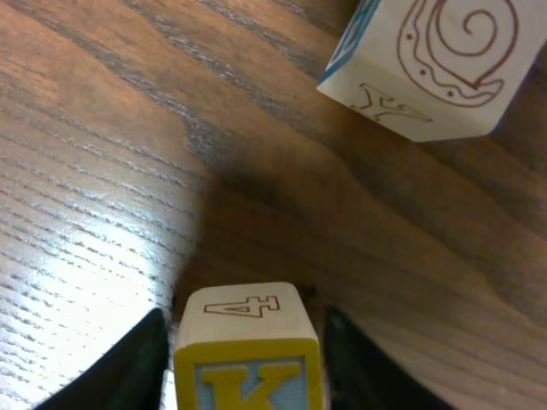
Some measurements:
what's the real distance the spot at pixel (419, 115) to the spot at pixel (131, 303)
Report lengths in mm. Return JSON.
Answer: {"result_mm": 90}
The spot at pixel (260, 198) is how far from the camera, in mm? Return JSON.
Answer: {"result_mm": 105}
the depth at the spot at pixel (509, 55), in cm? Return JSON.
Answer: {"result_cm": 7.6}
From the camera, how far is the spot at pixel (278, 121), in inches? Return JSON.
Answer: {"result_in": 4.1}
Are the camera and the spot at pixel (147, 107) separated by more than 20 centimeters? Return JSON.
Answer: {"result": false}
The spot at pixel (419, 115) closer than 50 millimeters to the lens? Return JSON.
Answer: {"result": false}
